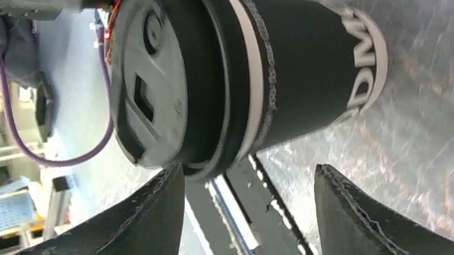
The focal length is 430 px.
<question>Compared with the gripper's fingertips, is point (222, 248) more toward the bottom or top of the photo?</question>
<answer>bottom</answer>
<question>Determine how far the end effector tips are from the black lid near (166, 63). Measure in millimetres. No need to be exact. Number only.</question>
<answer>50</answer>
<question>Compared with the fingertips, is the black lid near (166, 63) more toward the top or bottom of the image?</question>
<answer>top</answer>
